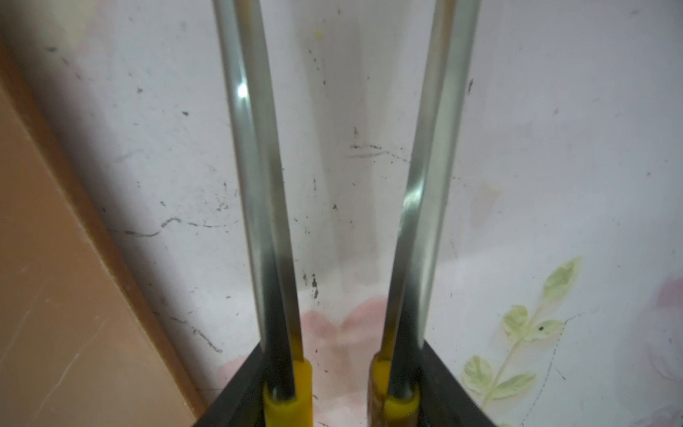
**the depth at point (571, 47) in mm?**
Its depth is about 95 mm.

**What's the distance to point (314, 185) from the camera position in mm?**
Estimated at 100 mm.

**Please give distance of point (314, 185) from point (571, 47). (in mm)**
About 115 mm.

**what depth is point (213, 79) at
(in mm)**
I'd estimate 86 mm.

